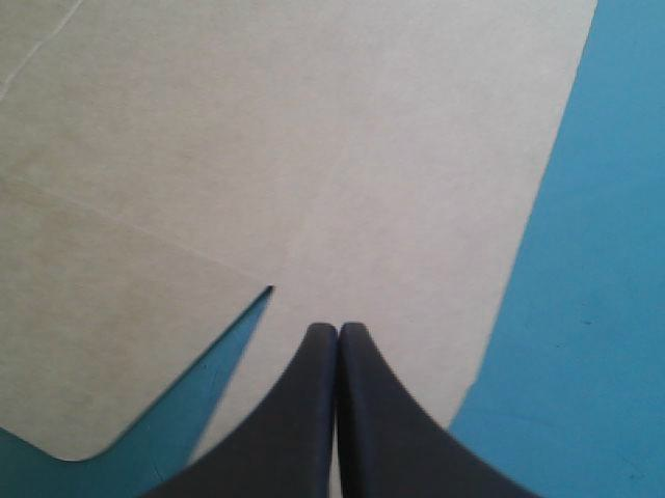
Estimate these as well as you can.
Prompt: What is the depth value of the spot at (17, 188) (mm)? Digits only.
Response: 244

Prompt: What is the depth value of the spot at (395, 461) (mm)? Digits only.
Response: 68

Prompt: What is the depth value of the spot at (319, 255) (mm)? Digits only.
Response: 230

